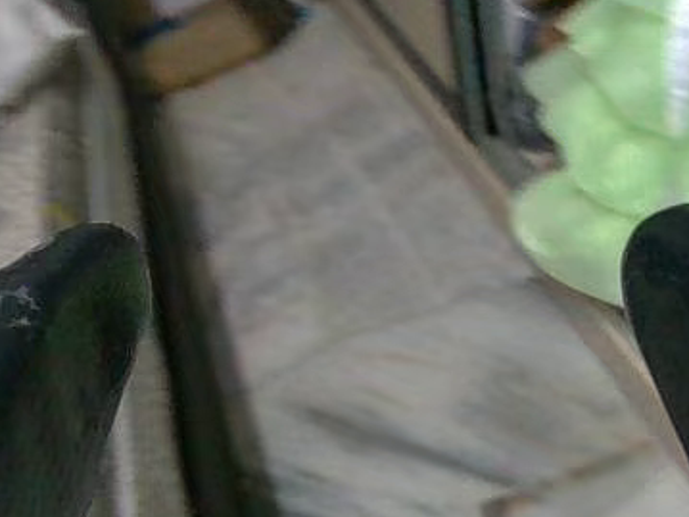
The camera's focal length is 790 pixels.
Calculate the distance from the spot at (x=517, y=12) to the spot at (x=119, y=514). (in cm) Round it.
approximately 84 cm
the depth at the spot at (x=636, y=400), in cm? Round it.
approximately 89 cm
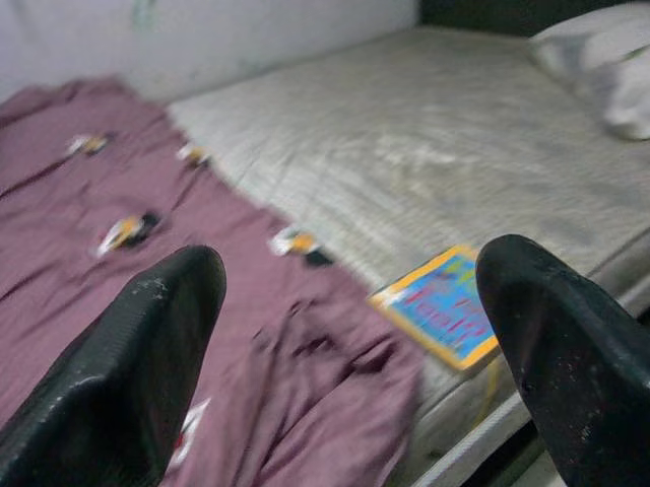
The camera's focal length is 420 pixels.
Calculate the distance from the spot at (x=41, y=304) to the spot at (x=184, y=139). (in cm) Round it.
approximately 57 cm
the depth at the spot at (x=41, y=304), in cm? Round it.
approximately 62 cm
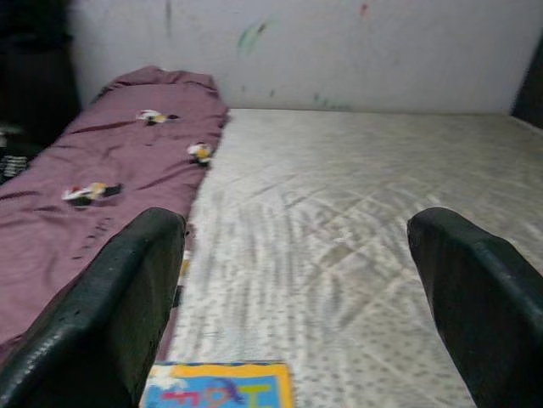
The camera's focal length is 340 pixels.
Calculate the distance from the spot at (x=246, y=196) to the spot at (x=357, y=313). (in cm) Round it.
approximately 38 cm
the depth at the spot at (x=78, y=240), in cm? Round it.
approximately 61 cm
